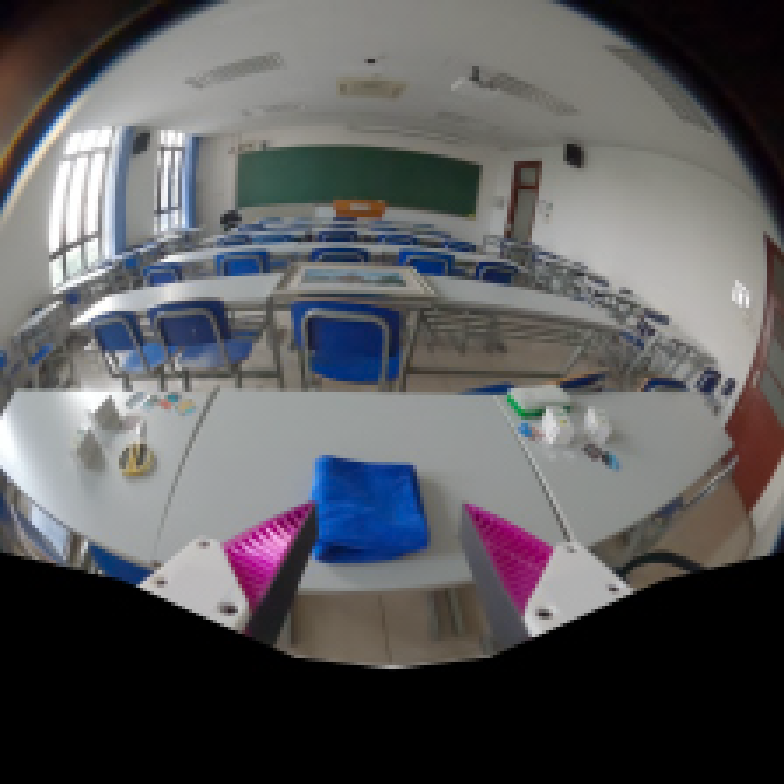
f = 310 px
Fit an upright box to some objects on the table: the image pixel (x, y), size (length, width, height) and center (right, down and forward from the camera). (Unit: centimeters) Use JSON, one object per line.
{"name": "blue folded towel", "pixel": [365, 512], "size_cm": [14.0, 13.9, 4.4], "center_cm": [-3.3, 15.4, 38.2]}

